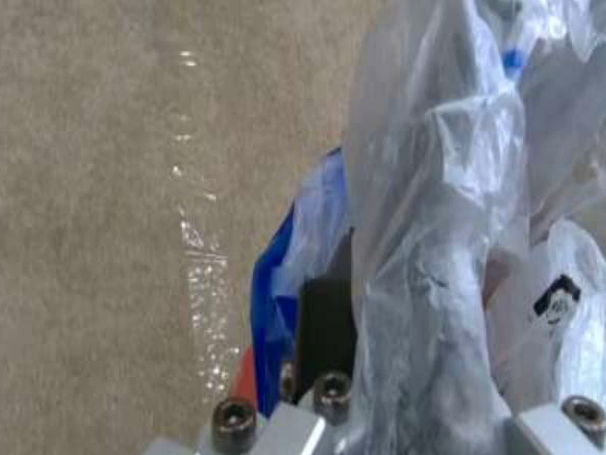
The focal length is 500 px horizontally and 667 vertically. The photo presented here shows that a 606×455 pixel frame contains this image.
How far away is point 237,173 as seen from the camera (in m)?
0.559

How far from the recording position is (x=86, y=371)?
1.386ft

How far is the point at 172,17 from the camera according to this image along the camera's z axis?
622mm

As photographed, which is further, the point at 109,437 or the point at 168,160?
the point at 168,160

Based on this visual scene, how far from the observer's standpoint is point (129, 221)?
1.612 feet

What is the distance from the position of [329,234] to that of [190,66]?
0.506 meters

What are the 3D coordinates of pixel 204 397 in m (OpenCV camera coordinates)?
(-0.088, 0.114, 0.447)

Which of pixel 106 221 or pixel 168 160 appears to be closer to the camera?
pixel 106 221

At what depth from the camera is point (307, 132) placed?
0.622 metres

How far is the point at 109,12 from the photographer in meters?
0.591

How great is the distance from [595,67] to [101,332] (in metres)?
0.410

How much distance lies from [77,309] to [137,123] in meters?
0.170

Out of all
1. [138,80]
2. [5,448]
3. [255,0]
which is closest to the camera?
[5,448]

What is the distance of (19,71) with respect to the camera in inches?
20.39

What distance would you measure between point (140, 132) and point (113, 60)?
0.076m

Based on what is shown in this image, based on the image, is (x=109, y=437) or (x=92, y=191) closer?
(x=109, y=437)

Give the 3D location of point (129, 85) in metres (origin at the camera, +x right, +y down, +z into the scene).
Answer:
(-0.187, -0.114, 0.558)

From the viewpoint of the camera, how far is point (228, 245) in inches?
20.41

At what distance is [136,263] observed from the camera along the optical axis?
1.562ft

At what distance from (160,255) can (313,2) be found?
39.6 cm

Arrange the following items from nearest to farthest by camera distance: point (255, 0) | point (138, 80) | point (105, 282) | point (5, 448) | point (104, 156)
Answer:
point (5, 448), point (105, 282), point (104, 156), point (138, 80), point (255, 0)

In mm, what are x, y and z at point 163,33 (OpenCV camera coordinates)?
(-163, -170, 607)

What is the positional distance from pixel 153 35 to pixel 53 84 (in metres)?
0.123
